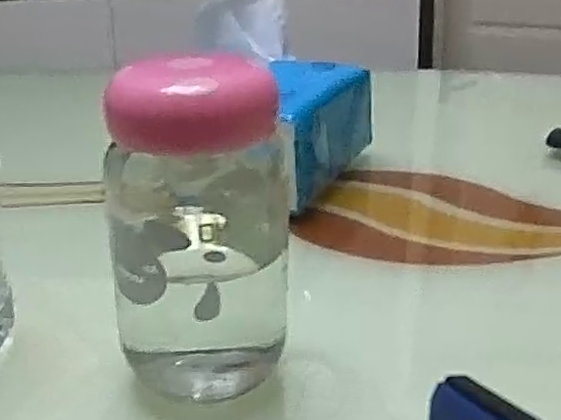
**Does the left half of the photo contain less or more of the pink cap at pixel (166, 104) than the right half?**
More

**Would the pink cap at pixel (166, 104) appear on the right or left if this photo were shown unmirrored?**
Left

